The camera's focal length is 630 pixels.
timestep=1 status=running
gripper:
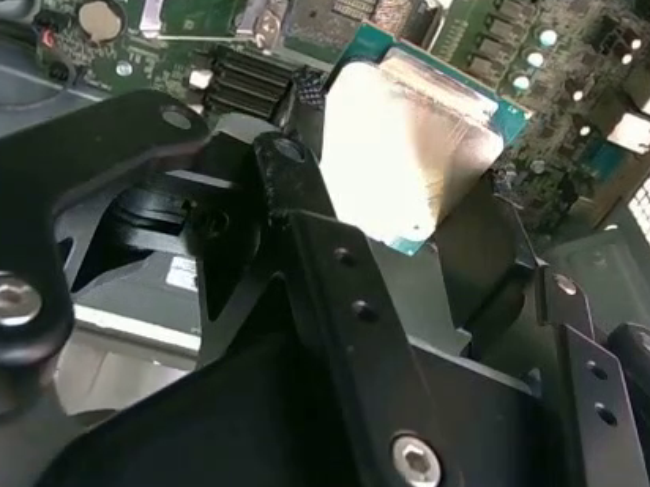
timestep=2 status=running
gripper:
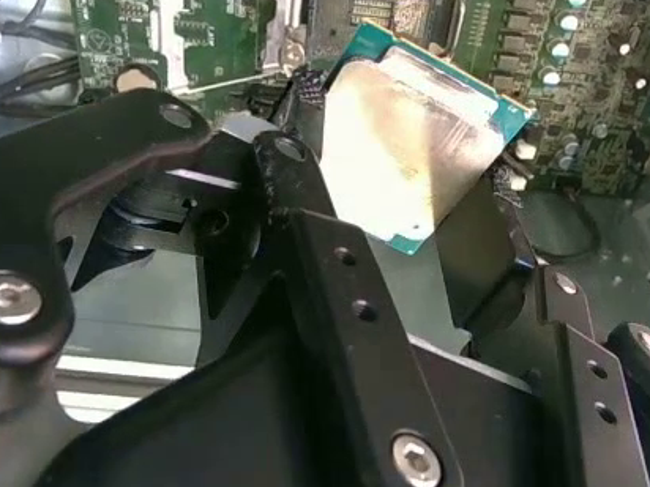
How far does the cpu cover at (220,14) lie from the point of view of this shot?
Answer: About 0.293 m
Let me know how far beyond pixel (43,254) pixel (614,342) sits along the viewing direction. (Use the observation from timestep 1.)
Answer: About 0.042 m
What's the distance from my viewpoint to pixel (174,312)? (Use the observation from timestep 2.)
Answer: About 0.254 m
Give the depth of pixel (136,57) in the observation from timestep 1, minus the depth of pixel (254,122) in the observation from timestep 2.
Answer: 0.192 m
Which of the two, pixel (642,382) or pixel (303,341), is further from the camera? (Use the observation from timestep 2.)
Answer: Pixel (642,382)
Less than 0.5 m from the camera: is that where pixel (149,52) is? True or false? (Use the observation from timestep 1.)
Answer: True
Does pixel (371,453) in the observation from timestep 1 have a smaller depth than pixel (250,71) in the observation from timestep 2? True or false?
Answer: True
